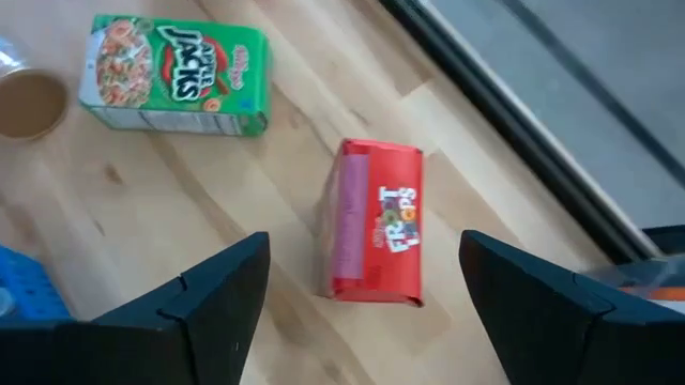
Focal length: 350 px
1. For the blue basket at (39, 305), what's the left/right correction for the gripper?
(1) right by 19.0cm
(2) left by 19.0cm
(2) left by 19.0cm
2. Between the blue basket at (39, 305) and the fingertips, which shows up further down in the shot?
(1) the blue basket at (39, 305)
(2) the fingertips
(1) the blue basket at (39, 305)
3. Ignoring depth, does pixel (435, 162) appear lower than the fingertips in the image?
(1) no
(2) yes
(1) no
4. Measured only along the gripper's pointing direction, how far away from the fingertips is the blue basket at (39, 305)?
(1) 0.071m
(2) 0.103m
(1) 0.071m
